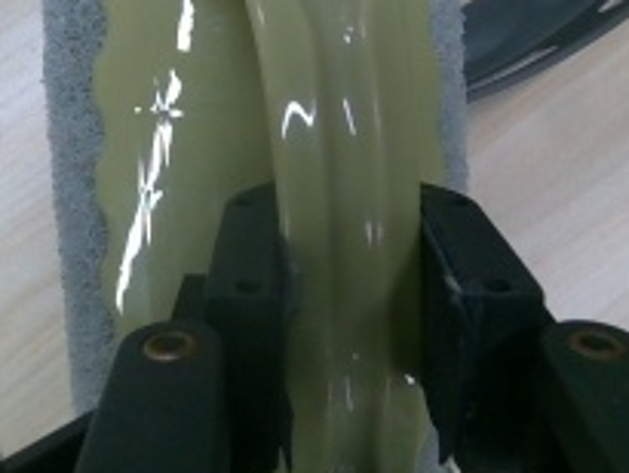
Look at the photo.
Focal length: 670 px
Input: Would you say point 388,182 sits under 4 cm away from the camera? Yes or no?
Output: No.
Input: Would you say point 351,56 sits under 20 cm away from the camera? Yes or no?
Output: Yes.
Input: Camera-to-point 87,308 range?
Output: 11.9 cm.
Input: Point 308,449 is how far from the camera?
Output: 9.7 cm.
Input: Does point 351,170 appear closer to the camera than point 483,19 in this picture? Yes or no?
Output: Yes.
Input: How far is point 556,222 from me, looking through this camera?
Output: 25.6 cm.
